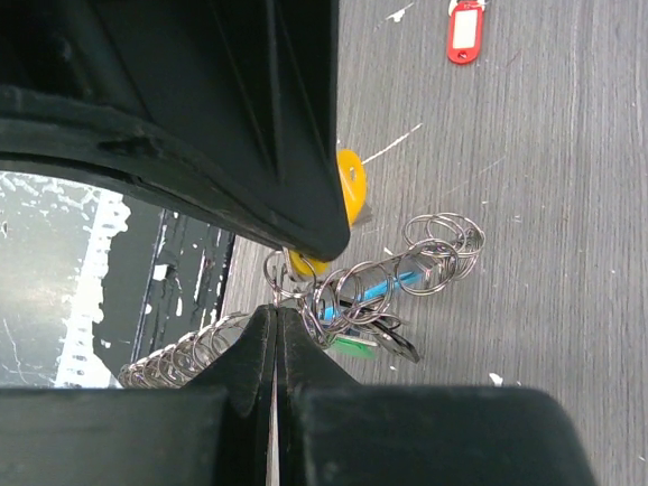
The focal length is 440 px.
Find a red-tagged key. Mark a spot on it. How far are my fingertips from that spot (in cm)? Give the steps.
Where the fingertips would meet: pixel (276, 316), depth ≈ 14.9 cm
Red-tagged key: pixel (466, 40), depth ≈ 31.8 cm
Ahead = object depth - fingertip depth = 31.8 - 14.9 = 16.9 cm
Right of the fingertips ≈ 13.6 cm
Down from the fingertips ≈ -18.0 cm
Total distance = √(ahead² + right² + down²) = √(16.9² + 13.6² + (-18.0)²) = 28.2 cm
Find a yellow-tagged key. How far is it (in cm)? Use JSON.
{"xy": [352, 175], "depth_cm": 13.8}
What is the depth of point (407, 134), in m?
0.320
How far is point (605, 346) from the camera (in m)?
0.260
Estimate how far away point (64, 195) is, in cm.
38.8
